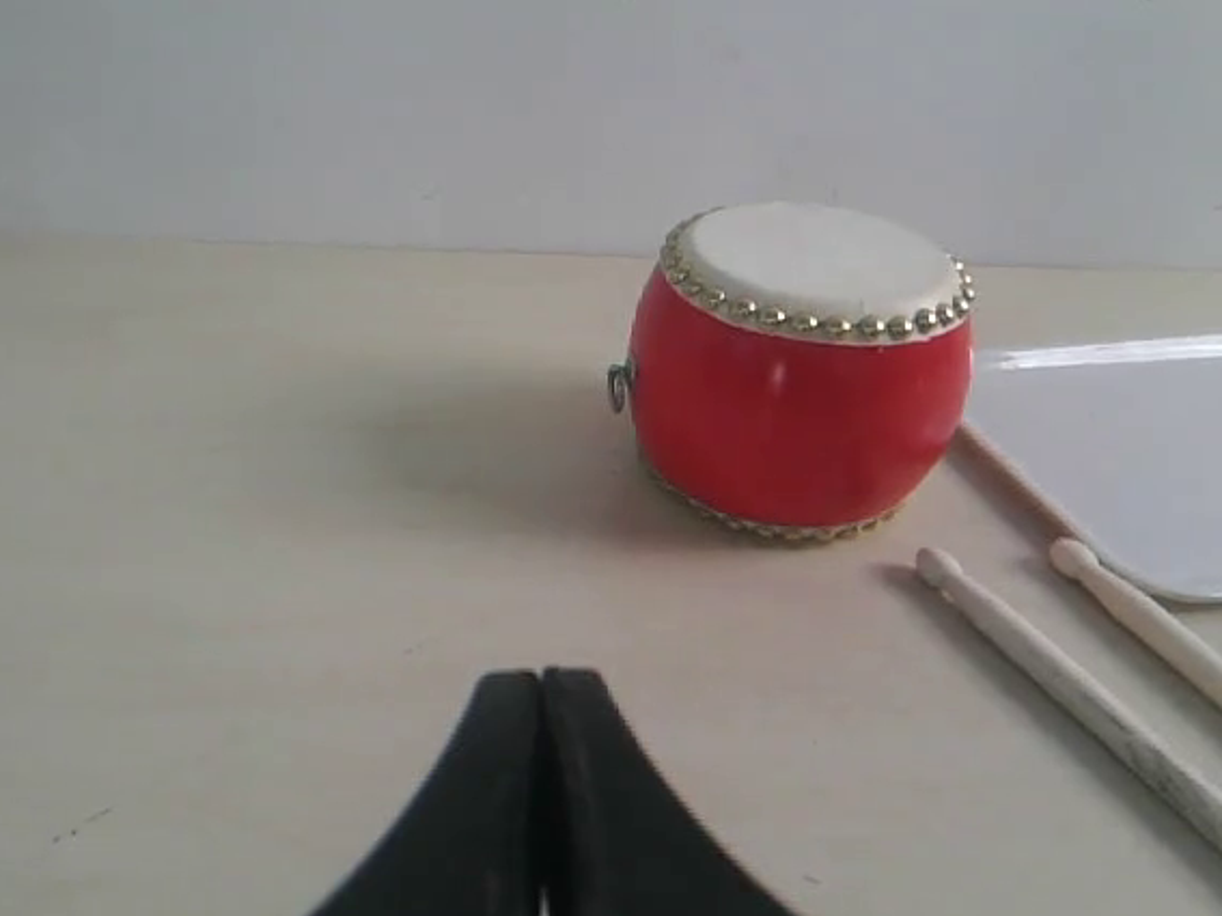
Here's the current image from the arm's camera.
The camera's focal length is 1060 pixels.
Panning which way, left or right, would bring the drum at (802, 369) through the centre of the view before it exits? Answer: right
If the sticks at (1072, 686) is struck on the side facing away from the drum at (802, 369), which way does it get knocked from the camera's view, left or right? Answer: left
